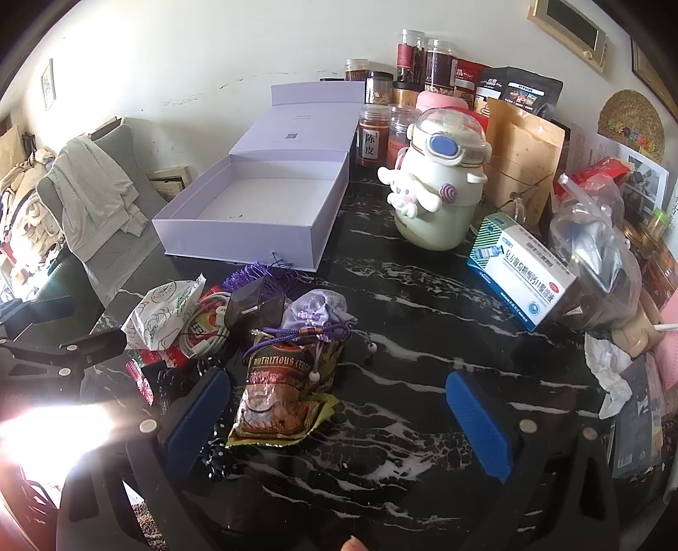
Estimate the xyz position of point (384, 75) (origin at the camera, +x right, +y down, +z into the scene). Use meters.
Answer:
(0.101, -0.469, 0.408)

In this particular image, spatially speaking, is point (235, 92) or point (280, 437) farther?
point (235, 92)

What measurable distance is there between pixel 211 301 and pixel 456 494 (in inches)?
10.75

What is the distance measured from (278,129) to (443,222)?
0.375 metres

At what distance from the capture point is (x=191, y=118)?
63.3 cm

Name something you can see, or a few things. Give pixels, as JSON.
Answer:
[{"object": "coiled white cable", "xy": [208, 334]}]

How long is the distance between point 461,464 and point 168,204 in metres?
0.441

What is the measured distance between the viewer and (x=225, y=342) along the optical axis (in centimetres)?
22.6

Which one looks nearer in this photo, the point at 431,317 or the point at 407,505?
the point at 407,505

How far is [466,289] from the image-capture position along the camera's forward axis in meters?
0.269

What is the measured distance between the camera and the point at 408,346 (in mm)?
225

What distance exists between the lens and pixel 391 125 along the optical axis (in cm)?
38.1

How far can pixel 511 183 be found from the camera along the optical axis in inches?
10.05

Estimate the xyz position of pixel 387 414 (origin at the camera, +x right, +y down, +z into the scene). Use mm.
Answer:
(39, 95, 186)

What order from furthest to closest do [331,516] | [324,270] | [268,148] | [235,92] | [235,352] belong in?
[235,92], [268,148], [324,270], [235,352], [331,516]

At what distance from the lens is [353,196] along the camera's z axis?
15.54 inches

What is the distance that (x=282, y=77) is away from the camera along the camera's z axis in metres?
0.508

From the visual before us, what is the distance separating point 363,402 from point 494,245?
21.1 cm
